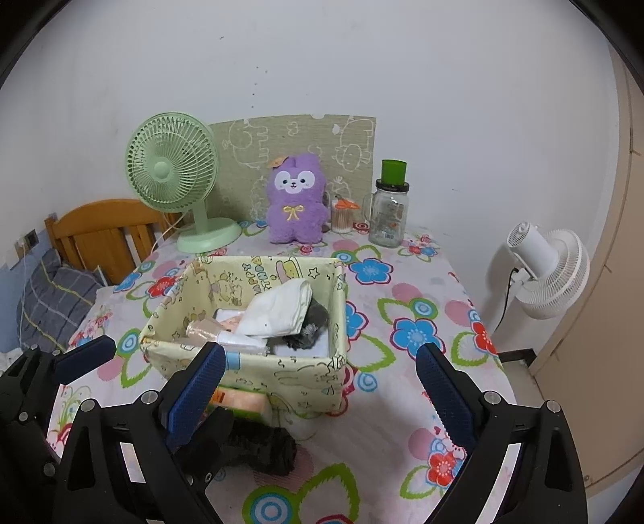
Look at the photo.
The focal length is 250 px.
Suppose a laser rangefinder on the camera measures both. Which reflection returns later, the orange-green packet @ (242, 401) or the purple plush?
1) the orange-green packet 2) the purple plush
Answer: 2)
With fake shallow focus locked on the nearest part of the scene, which of the orange-green packet @ (242, 401) or the purple plush would look crisper?
1) the orange-green packet 2) the purple plush
Answer: 1)
